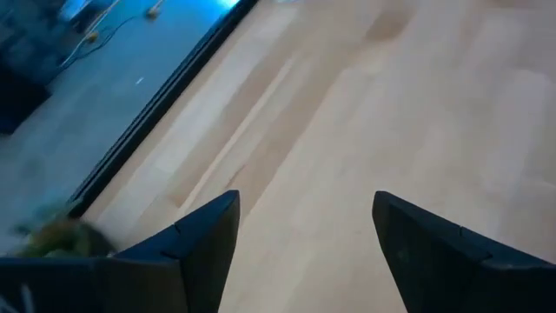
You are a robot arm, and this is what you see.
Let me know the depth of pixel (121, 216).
Approx. 15.9 inches

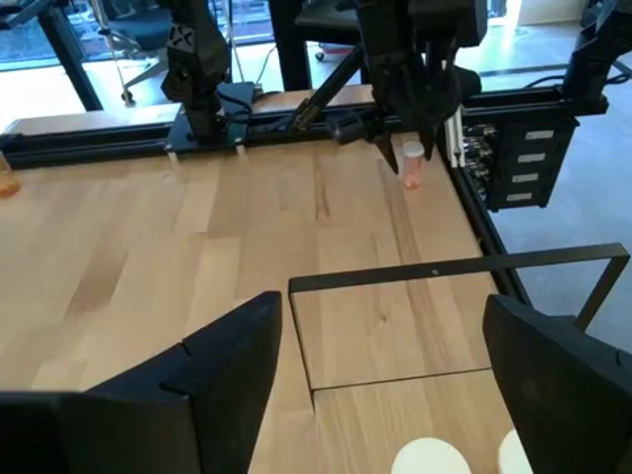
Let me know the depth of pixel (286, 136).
Approx. 27.0 inches

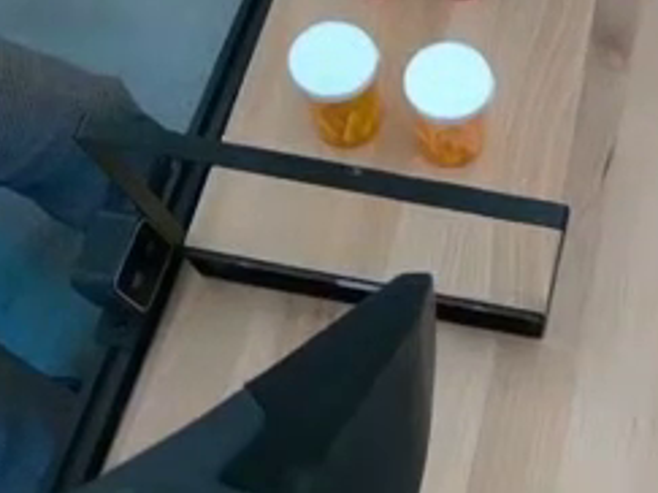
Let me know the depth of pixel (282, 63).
Approx. 20.9 inches

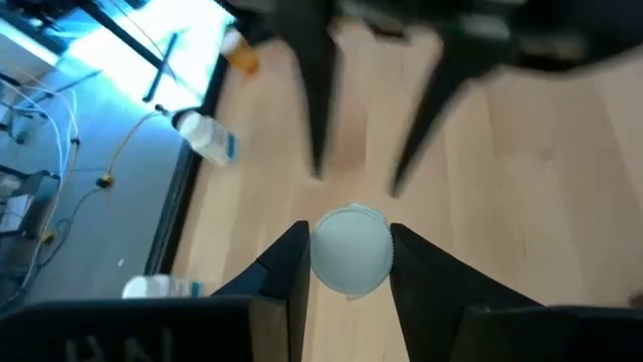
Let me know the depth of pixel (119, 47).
Approx. 136.8 inches

